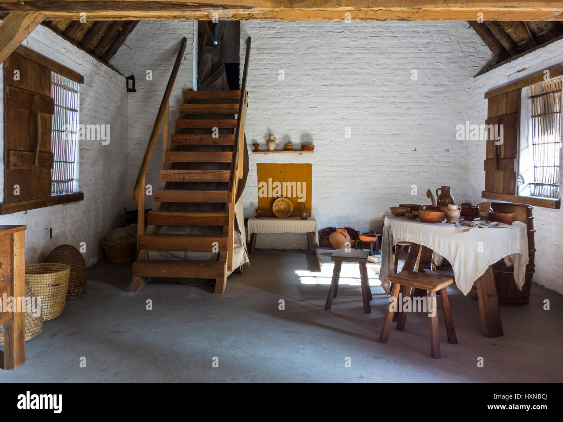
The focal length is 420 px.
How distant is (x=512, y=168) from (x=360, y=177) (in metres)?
2.52

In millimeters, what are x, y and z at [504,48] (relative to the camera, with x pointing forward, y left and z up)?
(6674, -3596, 2611)

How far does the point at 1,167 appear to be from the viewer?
415cm

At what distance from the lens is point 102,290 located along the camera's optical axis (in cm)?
482

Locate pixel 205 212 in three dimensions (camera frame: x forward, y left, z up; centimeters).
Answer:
(520, 96, -2)

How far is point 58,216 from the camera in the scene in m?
5.22

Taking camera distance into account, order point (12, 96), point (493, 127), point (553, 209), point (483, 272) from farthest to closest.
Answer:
point (493, 127) > point (553, 209) > point (12, 96) > point (483, 272)

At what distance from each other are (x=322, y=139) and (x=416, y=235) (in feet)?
14.2

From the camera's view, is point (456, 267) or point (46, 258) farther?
point (46, 258)

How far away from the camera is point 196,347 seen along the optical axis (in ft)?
10.8

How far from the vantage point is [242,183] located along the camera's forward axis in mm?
6052

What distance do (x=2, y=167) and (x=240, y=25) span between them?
497cm

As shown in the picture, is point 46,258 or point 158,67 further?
point 158,67

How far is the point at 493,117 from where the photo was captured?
6.52 meters

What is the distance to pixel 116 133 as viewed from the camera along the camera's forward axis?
688 cm

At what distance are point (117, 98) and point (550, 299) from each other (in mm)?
6809

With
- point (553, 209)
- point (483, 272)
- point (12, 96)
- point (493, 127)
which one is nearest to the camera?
point (483, 272)

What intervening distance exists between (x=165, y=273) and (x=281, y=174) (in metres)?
3.49

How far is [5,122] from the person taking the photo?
4.16 m

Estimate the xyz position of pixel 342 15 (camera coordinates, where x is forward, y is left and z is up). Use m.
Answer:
(3.28, -0.48, 1.55)

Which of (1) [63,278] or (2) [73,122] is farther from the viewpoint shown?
(2) [73,122]

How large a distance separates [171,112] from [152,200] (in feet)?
5.19

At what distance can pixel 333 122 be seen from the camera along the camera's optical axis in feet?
25.0
